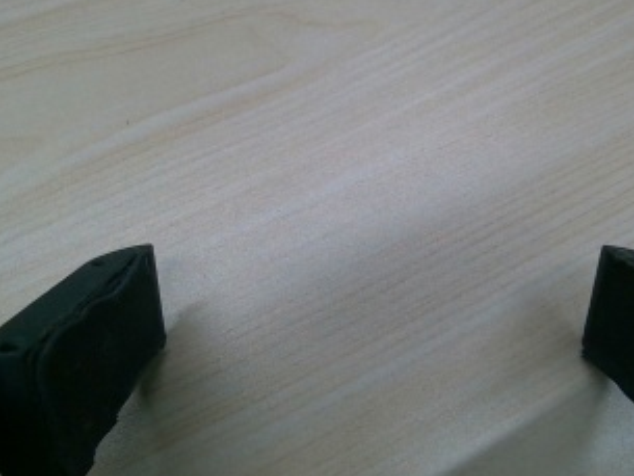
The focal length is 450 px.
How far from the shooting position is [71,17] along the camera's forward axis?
0.492ft

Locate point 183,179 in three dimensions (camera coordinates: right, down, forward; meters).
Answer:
(-0.035, -0.016, 0.122)

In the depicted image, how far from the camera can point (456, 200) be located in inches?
4.58

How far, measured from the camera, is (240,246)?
0.11 meters

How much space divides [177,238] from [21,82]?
0.08 meters

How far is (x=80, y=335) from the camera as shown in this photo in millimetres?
66

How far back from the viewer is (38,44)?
0.477 feet

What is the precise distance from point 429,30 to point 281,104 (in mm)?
55

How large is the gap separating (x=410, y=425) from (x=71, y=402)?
0.06 meters

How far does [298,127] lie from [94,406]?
0.09 metres

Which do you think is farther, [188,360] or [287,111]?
[287,111]

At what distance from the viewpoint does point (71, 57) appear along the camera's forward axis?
14.3cm

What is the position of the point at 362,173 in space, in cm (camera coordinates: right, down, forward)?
(1.2, -1.7, 12.1)

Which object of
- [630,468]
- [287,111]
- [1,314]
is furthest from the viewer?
[287,111]

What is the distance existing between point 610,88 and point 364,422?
0.12 metres

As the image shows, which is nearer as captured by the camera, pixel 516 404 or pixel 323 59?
pixel 516 404

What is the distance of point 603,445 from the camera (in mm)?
92

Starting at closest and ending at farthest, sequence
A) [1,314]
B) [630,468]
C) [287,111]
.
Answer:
[630,468]
[1,314]
[287,111]

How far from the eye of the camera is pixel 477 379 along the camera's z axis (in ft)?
0.32

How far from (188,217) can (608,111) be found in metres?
0.12

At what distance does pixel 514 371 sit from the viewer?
0.10 metres

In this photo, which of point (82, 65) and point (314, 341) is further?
point (82, 65)

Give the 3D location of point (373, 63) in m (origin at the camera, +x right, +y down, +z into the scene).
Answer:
(0.017, -0.053, 0.137)
